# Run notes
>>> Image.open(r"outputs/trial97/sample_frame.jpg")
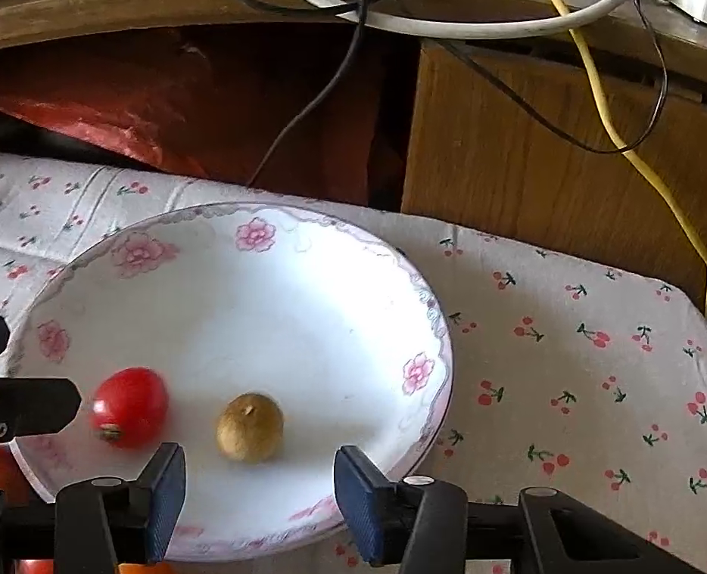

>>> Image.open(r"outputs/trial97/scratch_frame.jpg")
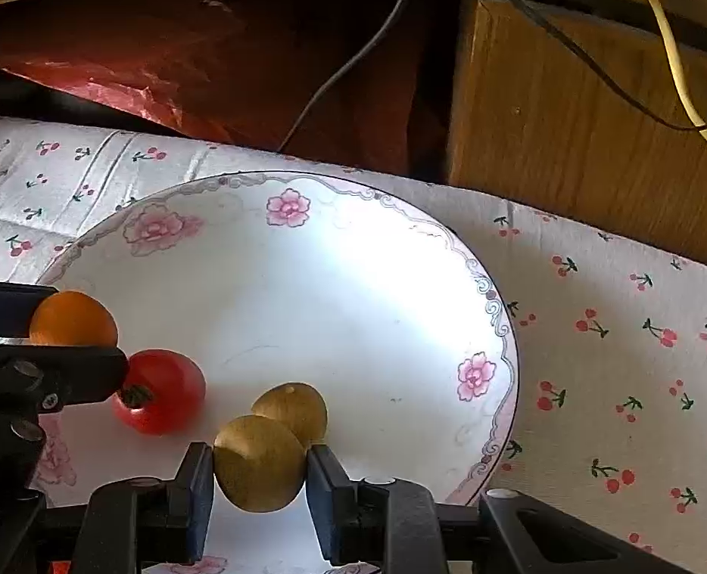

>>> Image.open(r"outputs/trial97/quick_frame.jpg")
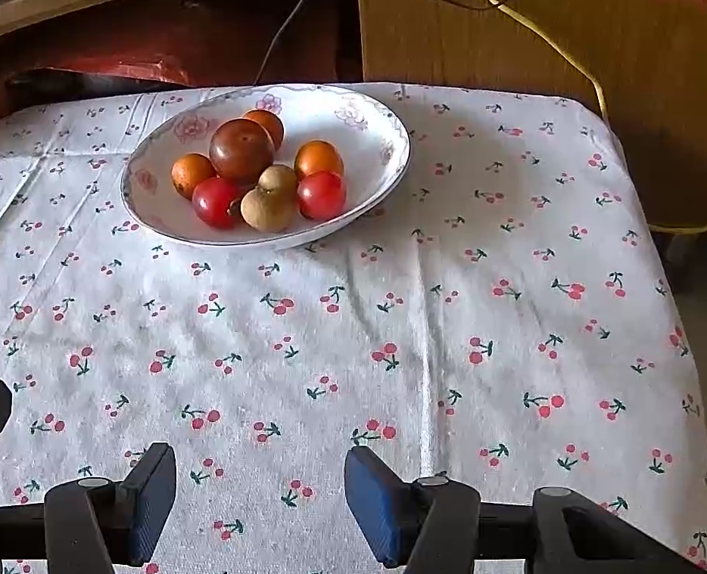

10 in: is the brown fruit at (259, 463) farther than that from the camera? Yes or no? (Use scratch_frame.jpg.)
No.
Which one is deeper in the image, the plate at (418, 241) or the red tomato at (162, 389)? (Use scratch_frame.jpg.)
plate
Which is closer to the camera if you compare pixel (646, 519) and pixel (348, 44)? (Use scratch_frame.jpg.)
pixel (646, 519)
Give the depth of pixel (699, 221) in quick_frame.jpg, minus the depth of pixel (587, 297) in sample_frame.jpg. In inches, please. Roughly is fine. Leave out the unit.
8
